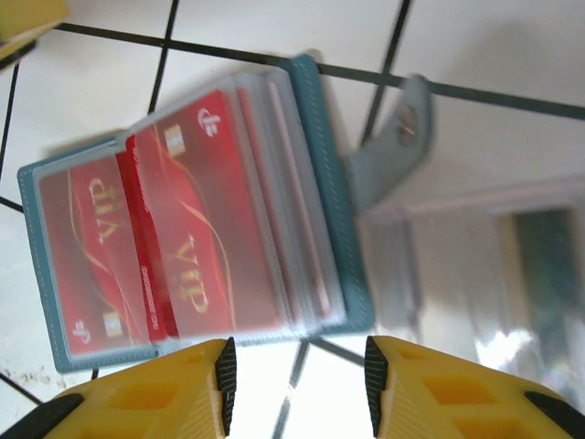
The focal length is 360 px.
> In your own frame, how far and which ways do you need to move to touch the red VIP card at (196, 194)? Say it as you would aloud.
left by four centimetres, up by two centimetres, forward by six centimetres
